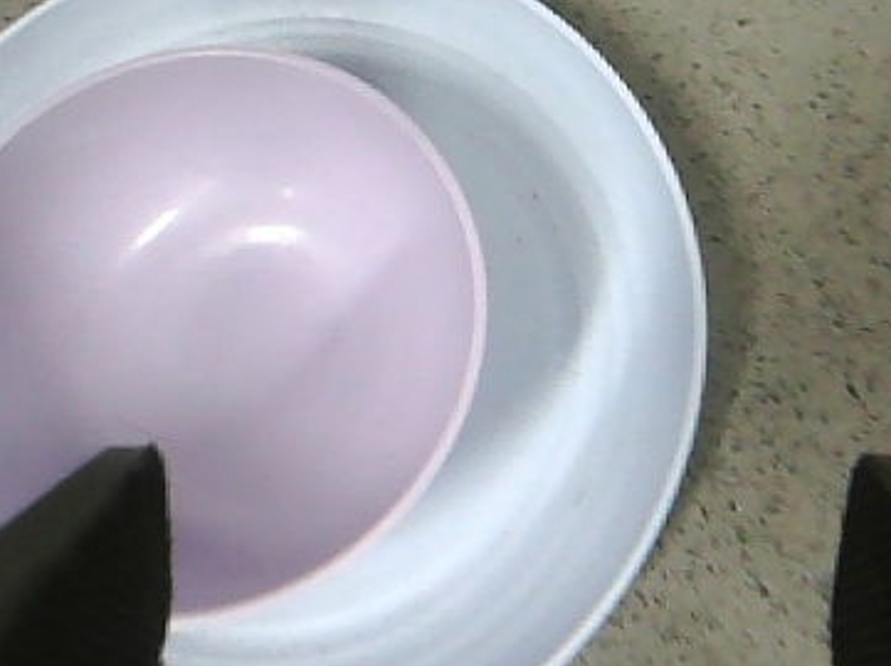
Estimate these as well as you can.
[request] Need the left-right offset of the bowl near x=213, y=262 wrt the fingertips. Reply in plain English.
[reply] Should be 7.9 cm left.
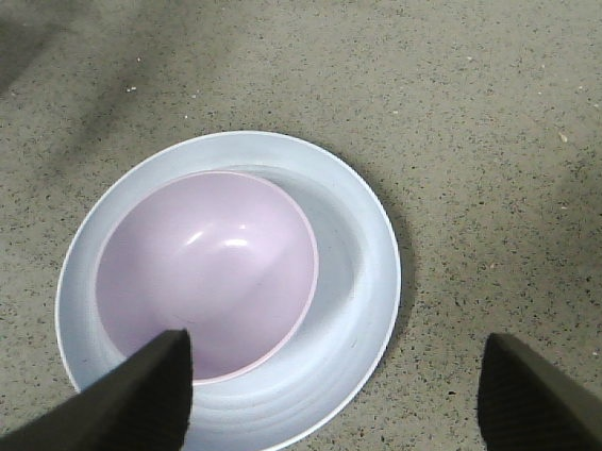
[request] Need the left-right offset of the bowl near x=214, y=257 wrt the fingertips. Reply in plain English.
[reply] Should be 8.6 cm left.
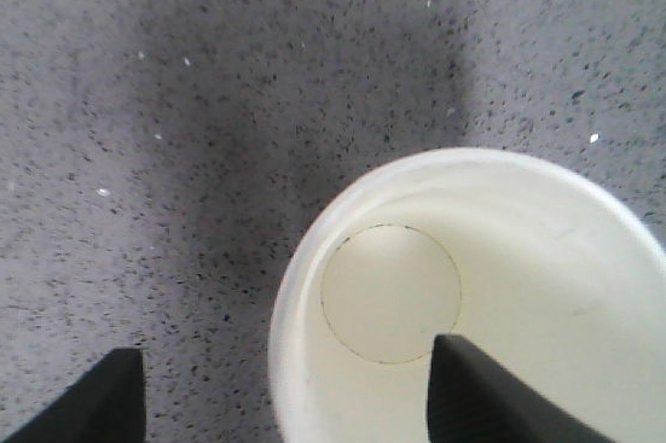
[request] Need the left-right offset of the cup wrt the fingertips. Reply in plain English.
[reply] Should be 6.6 cm right.
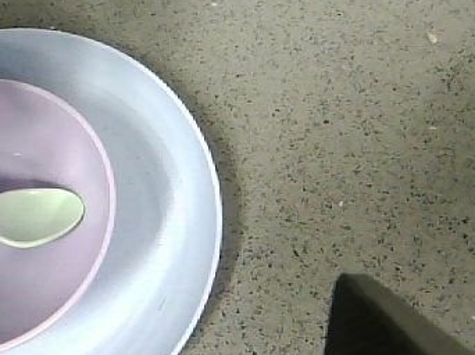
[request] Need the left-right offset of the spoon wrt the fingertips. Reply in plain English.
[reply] Should be 5.9 cm left.
